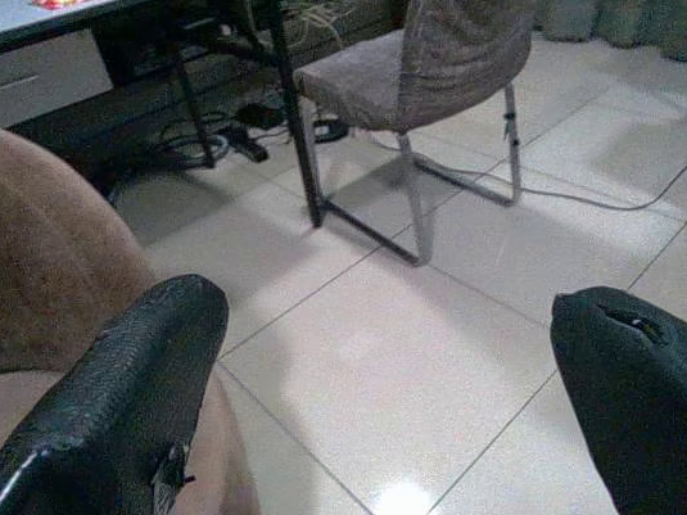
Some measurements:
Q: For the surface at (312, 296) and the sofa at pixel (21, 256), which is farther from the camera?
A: The surface at (312, 296).
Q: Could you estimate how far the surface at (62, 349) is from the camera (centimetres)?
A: 63.9 cm.
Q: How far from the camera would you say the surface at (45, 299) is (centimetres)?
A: 60.1 cm.
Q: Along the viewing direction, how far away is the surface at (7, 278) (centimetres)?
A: 60.0 cm.
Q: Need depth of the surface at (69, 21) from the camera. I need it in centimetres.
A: 83.6 cm.
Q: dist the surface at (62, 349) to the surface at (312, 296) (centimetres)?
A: 68.0 cm.
